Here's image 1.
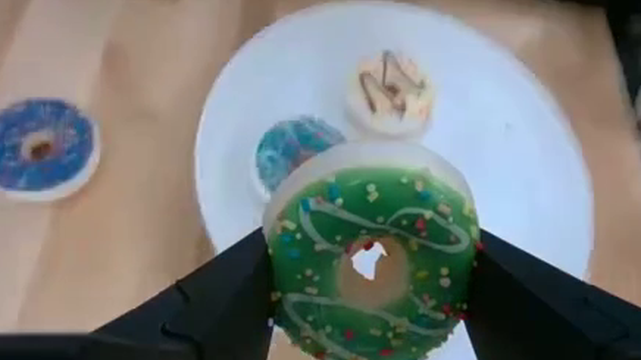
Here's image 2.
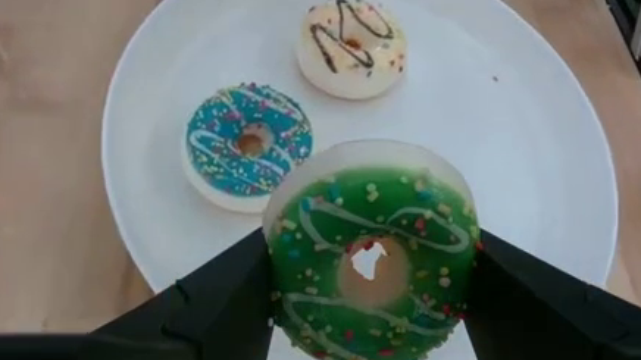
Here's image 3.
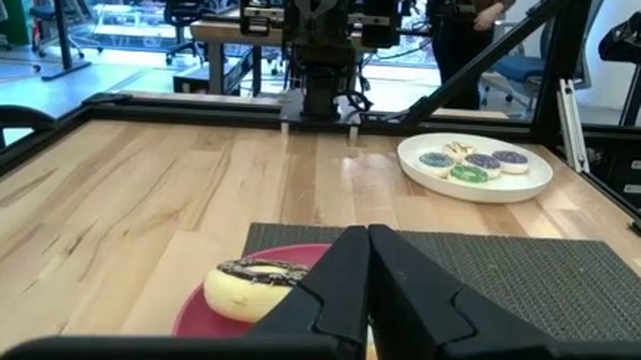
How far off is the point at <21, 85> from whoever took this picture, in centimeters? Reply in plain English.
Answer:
The depth is 360.7 centimeters.
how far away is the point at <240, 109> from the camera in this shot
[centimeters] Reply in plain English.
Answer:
Close to 79.9 centimeters.
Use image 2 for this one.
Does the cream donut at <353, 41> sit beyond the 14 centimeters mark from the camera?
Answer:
yep
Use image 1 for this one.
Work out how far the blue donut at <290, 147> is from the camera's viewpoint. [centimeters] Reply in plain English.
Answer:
Its depth is about 22.9 centimeters.
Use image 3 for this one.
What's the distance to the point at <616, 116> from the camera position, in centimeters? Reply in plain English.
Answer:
It's 366.5 centimeters away.
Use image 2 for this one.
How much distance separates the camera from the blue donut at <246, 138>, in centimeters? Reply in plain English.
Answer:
It's about 17.1 centimeters away.
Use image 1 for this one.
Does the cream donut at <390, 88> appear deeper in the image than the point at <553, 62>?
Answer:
nope
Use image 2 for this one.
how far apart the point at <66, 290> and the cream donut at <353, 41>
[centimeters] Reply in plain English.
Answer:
Best guess: 14.3 centimeters.
